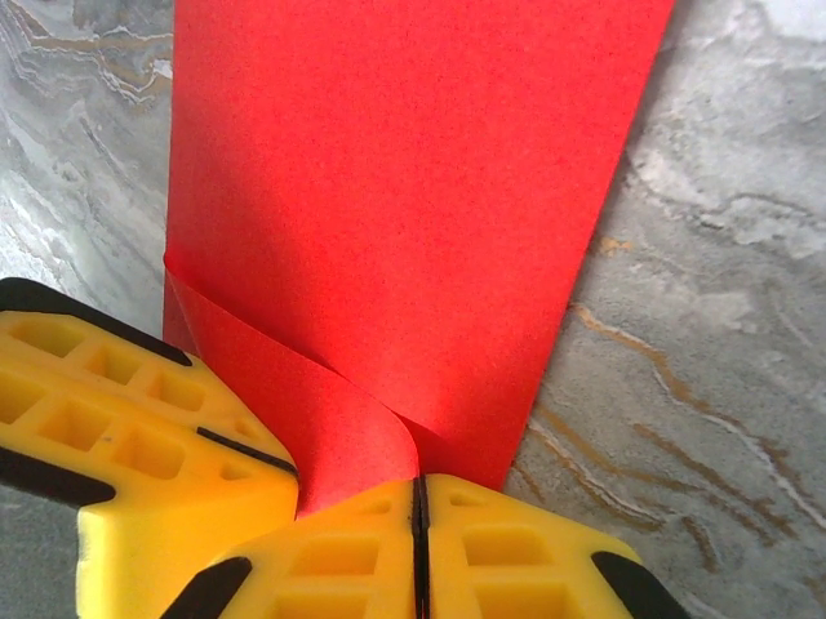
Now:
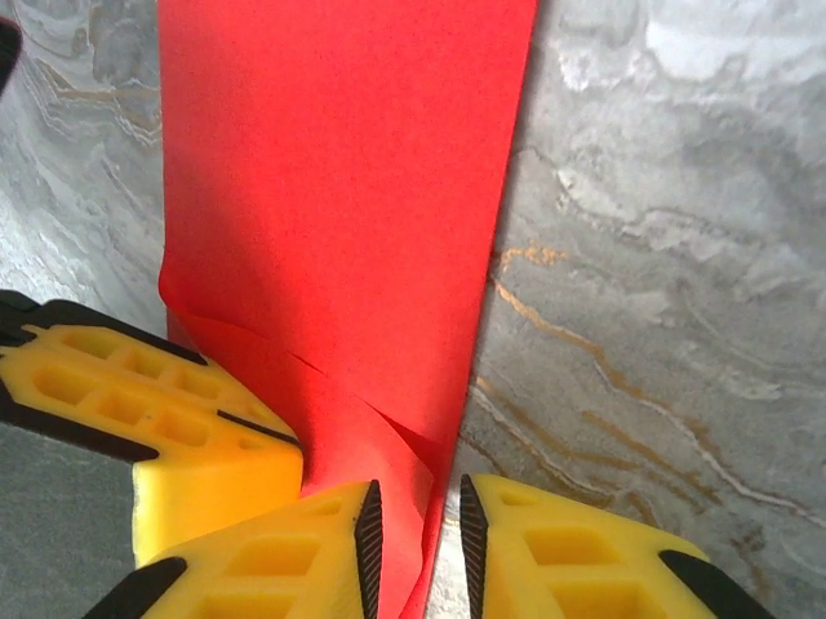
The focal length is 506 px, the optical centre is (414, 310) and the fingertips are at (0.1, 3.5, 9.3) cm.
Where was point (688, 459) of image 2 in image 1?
[759, 485]
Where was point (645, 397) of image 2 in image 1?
[713, 412]
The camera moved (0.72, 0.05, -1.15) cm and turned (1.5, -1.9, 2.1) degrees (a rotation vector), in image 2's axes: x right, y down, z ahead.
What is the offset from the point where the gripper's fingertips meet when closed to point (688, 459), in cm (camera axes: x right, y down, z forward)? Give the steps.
Match in image 1: (759, 485)
Lens distortion: small
Corrected for the turn = (759, 485) rotated by (-1.5, 1.9, -2.1) degrees = (794, 491)
Parallax in x = 794 - 688 = 106 px
Pixels from centre = 794 - 414 = 380 px
Depth = (focal length · move right - pixels from centre · move ahead) / parallax = (506 · 0.72 - 380 · (-1.15)) / 106 = (364.32 - (-437)) / 106 = 801.32 / 106 = 7.6 cm
Right of the camera = (x - centre x) · depth / focal length = (688 - 414) · 7.6 / 506 = 4.1 cm
Down from the camera = (y - centre y) · depth / focal length = (459 - 310) · 7.6 / 506 = 2.2 cm
From the fingertips = (right, down, depth) - fingertips = (4.1, 2.2, 7.6) - (0.1, 3.5, 9.3) = (4.0, -1.3, -1.7) cm
Between the fingers? no
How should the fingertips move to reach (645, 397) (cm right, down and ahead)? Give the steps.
Match in image 1: (713, 412)
Lens distortion: small
Corrected for the turn = (713, 412) rotated by (-1.5, 1.9, -2.1) degrees = (742, 416)
Parallax in x = 742 - 645 = 97 px
Pixels from centre = 742 - 414 = 328 px
Depth = (focal length · move right - pixels from centre · move ahead) / parallax = (506 · 0.72 - 328 · (-1.15)) / 97 = (364.32 - (-377.2)) / 97 = 741.52 / 97 = 7.6 cm
Right of the camera = (x - centre x) · depth / focal length = (645 - 414) · 7.6 / 506 = 3.5 cm
Down from the camera = (y - centre y) · depth / focal length = (397 - 310) · 7.6 / 506 = 1.3 cm
From the fingertips = (right, down, depth) - fingertips = (3.5, 1.3, 7.6) - (0.1, 3.5, 9.3) = (3.4, -2.2, -1.7) cm
Between the fingers? no
